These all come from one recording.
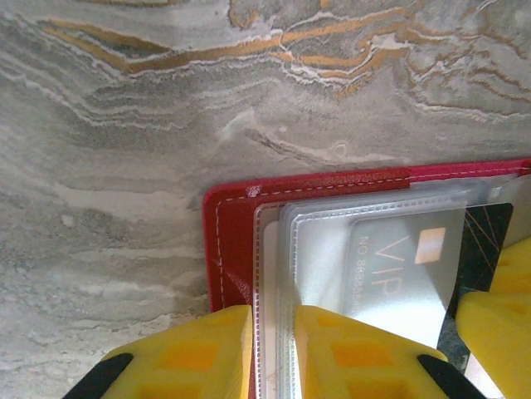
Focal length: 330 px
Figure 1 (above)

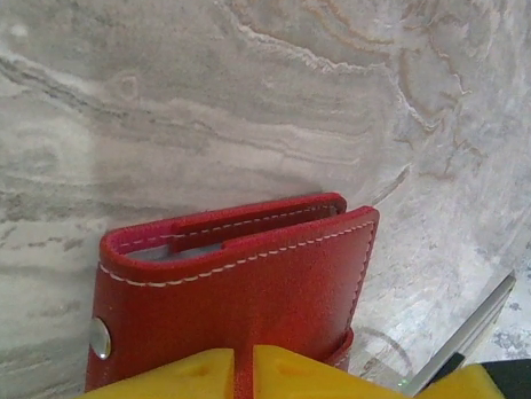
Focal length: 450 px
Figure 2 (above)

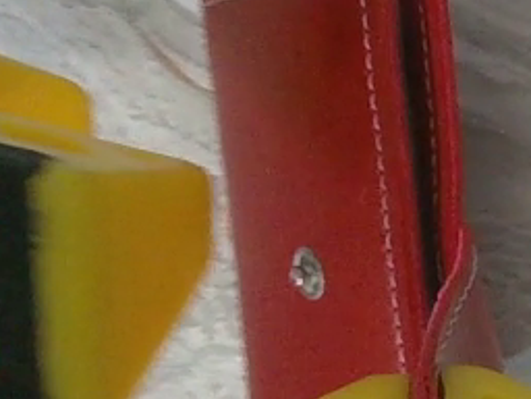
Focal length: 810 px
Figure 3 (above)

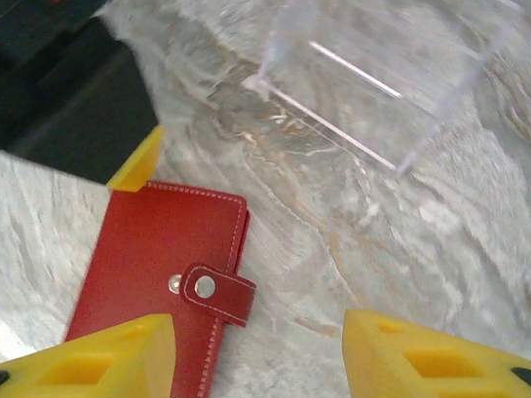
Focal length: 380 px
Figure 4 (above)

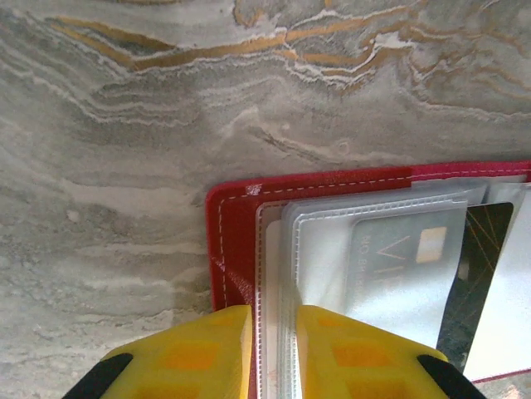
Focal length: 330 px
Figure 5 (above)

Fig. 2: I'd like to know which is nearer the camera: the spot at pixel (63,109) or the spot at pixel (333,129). Closer: the spot at pixel (63,109)
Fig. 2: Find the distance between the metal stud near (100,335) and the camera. Close to 7.3 centimeters.
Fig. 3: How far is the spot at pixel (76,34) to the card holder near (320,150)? Just about 10.9 centimeters.
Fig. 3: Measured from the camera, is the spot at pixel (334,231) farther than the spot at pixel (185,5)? No.
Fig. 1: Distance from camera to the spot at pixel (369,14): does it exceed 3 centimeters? Yes.
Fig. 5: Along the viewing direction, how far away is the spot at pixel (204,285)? Its depth is about 9.1 centimeters.
